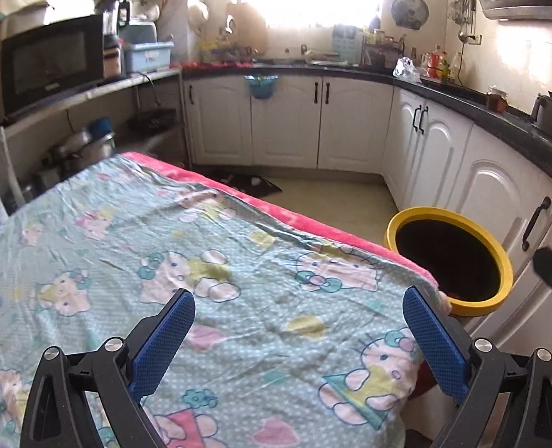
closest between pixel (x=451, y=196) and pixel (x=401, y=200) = pixel (x=451, y=196)
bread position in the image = no bread in view
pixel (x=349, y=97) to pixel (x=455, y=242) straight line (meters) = 1.116
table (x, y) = (x=88, y=224)
